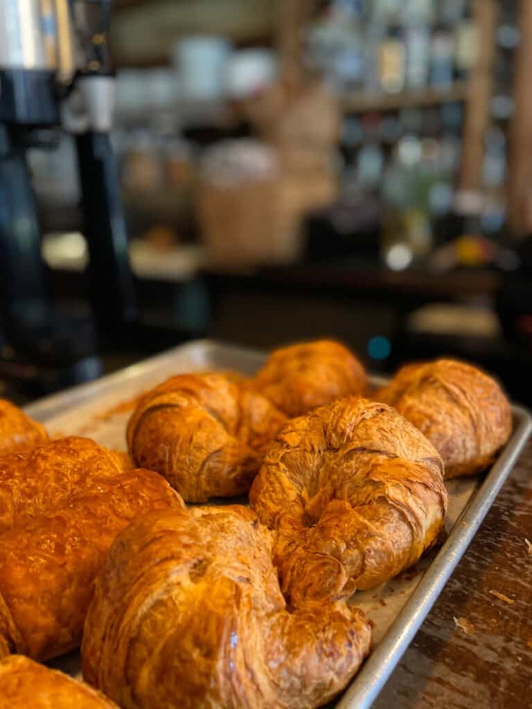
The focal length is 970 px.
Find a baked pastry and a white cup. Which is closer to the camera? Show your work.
Baked pastry: pixel (349, 498), depth ~ 53.9 cm
White cup: pixel (201, 66), depth ~ 144.8 cm
Depths: 53.9 < 144.8
Closer to the camera: baked pastry
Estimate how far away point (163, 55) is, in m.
1.654
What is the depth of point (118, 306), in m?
0.759
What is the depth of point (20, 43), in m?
0.675
